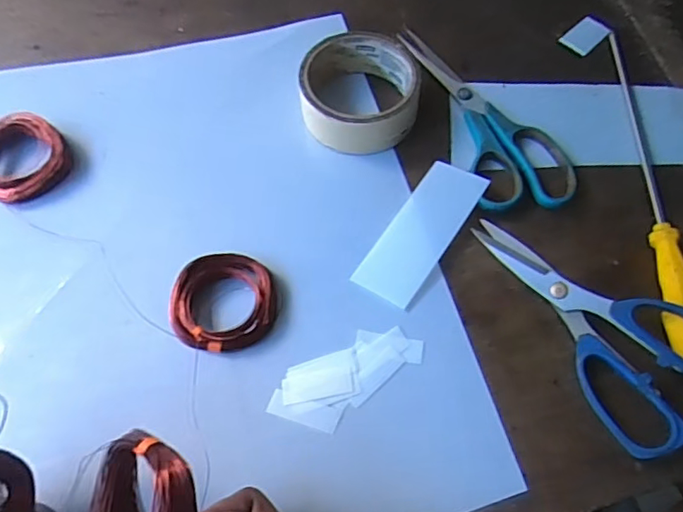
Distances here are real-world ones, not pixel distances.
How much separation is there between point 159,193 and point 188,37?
15.3cm

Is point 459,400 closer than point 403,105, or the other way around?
point 459,400

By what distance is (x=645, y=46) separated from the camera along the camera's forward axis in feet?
1.550

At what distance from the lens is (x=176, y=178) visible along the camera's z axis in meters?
0.418

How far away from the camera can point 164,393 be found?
33.5 cm

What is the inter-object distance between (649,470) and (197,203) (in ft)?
1.131

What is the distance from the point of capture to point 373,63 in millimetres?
444

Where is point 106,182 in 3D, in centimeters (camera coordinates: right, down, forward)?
(-17.0, -5.4, 41.3)

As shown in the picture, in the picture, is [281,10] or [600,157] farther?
[281,10]

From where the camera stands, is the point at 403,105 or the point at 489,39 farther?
the point at 489,39

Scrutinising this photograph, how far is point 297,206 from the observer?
40.7 cm

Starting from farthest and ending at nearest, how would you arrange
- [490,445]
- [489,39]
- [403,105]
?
[489,39] → [403,105] → [490,445]

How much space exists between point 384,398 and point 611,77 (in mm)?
336

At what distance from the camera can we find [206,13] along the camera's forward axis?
49.4 centimetres

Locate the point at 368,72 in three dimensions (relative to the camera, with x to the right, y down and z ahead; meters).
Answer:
(0.023, -0.151, 0.451)

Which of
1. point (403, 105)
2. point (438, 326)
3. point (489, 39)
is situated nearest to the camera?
point (438, 326)

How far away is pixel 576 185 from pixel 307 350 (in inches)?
8.88

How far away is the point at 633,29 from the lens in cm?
48.2

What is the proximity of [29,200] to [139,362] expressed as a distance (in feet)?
0.491

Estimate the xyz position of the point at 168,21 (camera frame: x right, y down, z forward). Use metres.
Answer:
(-0.150, -0.205, 0.492)

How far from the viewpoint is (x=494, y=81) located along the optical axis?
1.472ft

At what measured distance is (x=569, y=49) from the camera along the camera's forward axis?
468 millimetres

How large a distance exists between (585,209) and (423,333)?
0.157 m
